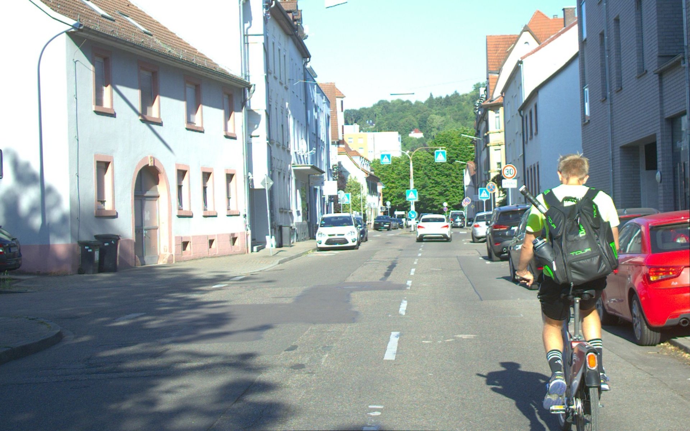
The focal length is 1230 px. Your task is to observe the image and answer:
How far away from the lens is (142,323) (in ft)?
60.5

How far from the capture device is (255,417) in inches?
362

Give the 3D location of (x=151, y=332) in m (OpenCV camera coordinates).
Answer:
(-2.65, 1.66, 17.08)

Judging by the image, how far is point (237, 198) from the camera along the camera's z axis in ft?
153

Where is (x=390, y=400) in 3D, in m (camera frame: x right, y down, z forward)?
(0.38, 1.52, 9.92)

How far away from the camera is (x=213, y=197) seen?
43.9 meters

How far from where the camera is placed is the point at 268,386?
434 inches

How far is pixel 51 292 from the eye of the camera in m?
27.7

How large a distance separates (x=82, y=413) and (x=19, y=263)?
2165 cm

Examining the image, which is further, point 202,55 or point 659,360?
point 202,55

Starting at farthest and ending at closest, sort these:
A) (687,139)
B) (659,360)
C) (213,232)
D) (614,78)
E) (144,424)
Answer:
(213,232) → (614,78) → (687,139) → (659,360) → (144,424)

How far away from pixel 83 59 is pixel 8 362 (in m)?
21.4

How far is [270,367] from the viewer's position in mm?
12283

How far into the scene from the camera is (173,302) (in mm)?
23022

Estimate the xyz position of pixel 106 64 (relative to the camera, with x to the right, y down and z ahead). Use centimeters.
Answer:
(-679, -419, 3546)

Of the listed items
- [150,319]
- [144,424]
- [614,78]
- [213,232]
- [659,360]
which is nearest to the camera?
[144,424]

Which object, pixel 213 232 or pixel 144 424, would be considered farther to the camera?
pixel 213 232

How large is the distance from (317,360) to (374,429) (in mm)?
4176

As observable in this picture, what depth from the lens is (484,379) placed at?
36.5 ft

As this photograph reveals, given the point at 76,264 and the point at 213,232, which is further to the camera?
the point at 213,232

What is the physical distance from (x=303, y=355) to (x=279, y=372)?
1445mm

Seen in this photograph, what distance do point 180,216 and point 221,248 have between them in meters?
3.87

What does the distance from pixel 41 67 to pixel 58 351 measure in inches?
782
